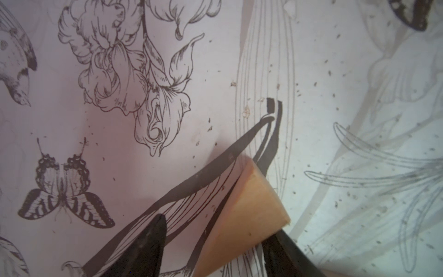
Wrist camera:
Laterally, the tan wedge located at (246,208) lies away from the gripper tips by 15 mm right.
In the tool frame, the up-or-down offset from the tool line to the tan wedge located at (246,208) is 28 mm up.
